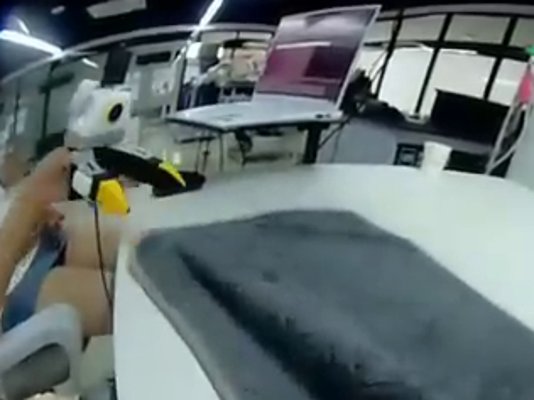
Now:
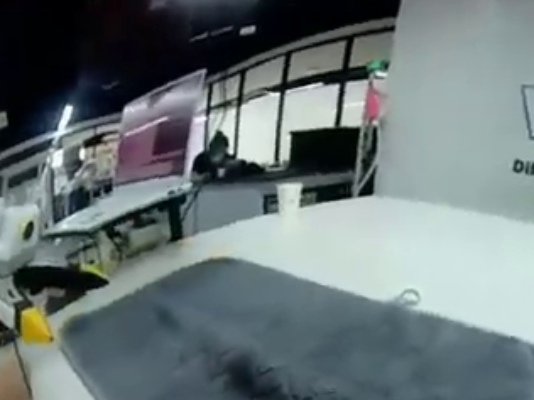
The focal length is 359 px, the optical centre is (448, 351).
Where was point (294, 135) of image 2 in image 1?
[440, 94]
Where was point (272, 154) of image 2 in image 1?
[414, 105]
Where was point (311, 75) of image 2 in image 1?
[468, 41]
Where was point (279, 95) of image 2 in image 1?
[433, 51]
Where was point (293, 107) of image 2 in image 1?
[444, 66]
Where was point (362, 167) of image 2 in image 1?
[502, 146]
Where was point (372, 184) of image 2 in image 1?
[507, 166]
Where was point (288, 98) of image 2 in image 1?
[440, 57]
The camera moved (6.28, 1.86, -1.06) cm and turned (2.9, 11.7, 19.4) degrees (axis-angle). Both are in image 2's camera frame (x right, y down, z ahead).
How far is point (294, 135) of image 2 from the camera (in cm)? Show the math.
In image 1: (440, 94)
Lens distortion: too large to triangulate
Depth by eye ≈ 321.3 cm
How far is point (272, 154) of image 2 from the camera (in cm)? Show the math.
In image 1: (414, 105)
Lens distortion: too large to triangulate
Depth by eye ≈ 379.9 cm
